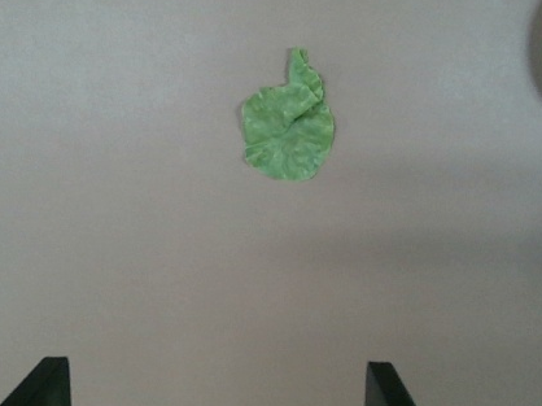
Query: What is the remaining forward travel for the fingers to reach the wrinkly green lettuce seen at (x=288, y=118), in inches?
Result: 16.5 in
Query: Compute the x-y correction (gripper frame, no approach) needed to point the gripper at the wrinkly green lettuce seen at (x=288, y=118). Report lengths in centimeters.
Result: 5.3 cm to the right, 11.4 cm up
